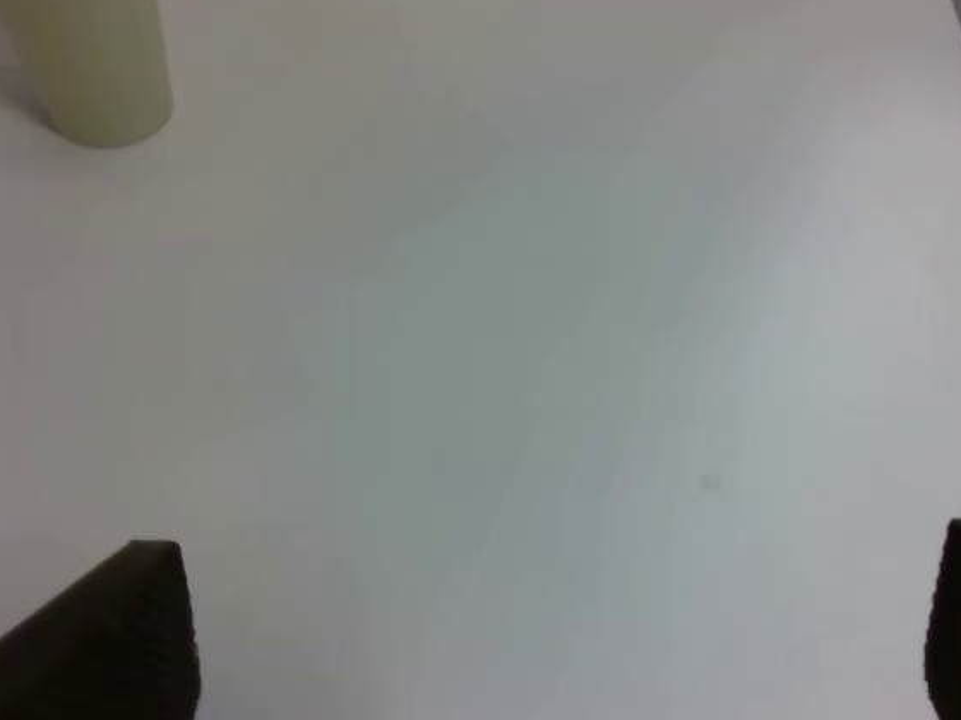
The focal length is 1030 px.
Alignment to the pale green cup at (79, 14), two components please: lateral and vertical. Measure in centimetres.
left by 17.9 / up by 4.8
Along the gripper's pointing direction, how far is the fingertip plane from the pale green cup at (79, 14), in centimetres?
32.3
